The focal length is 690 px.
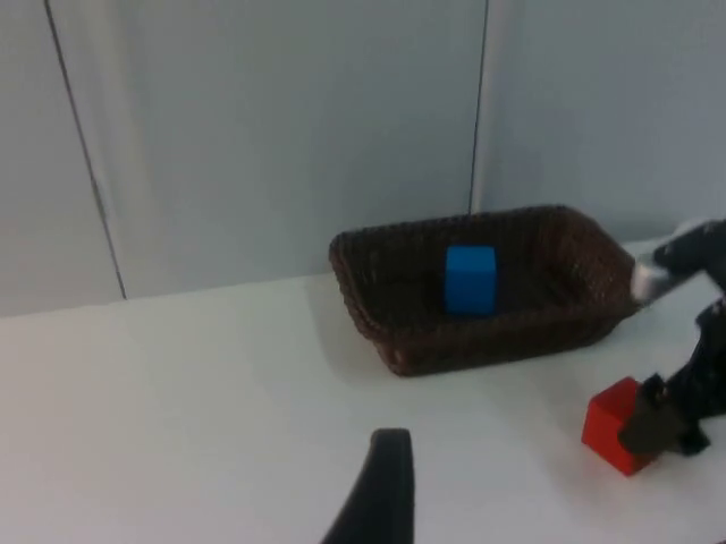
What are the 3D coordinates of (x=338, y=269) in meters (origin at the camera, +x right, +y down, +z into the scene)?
(-0.028, -0.016, 0.686)

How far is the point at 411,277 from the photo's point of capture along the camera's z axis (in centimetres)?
76.7

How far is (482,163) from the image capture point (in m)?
0.775

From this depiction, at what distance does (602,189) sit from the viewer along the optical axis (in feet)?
2.742

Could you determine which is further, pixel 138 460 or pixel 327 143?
pixel 327 143

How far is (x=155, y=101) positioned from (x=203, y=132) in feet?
0.169

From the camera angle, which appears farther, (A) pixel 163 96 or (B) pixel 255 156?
(B) pixel 255 156

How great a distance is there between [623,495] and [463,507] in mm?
127

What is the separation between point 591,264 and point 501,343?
16.0 centimetres

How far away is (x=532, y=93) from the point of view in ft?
2.428

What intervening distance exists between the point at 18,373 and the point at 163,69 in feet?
1.046

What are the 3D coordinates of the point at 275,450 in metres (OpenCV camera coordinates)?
(-0.078, 0.139, 0.589)

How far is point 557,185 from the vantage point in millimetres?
816

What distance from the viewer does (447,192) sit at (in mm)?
785

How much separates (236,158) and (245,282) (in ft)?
0.502

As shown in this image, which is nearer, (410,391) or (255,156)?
(410,391)

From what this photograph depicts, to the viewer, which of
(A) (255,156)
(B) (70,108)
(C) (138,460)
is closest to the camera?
(C) (138,460)

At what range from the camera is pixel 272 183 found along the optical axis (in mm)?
727

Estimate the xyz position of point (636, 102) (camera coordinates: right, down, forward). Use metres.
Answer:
(0.298, -0.203, 0.777)

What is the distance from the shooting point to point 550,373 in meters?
0.665

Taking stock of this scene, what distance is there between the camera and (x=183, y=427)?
611mm

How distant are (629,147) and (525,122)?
0.464 ft

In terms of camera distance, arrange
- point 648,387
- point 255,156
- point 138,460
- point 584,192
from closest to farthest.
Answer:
point 648,387 < point 138,460 < point 255,156 < point 584,192
